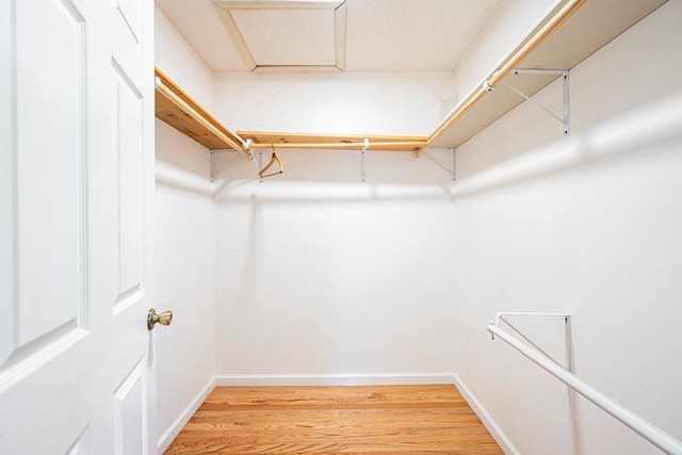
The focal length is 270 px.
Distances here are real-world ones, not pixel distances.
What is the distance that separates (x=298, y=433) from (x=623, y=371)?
5.05 feet

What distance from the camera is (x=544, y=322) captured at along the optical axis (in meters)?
1.14

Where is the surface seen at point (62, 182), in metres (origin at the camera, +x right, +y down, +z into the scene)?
(-0.46, -0.07, 0.45)

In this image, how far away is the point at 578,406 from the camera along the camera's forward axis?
0.99m

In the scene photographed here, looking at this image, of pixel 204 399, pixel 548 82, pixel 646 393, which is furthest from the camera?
pixel 204 399

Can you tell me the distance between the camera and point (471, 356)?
1.82 meters

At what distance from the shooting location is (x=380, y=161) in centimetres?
204

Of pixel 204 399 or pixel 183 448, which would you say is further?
pixel 204 399

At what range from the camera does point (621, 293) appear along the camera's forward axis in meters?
0.84

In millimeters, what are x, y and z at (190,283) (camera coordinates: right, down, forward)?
(-958, 359, 1714)

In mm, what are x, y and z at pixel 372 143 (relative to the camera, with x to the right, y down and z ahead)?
(209, -559, 1793)

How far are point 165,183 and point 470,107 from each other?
1600 millimetres

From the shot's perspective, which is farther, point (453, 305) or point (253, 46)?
point (453, 305)

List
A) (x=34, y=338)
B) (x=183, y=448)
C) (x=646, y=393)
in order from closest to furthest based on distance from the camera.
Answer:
(x=34, y=338)
(x=646, y=393)
(x=183, y=448)

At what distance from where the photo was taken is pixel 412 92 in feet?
6.64

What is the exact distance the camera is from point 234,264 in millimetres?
2029

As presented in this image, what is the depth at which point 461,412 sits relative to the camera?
1.73m

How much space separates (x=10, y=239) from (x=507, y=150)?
1733 millimetres

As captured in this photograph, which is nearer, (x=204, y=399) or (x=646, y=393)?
(x=646, y=393)

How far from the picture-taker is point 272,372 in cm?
204

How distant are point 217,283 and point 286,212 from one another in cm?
74

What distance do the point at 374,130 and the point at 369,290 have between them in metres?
1.21

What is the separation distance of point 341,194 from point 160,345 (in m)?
1.43
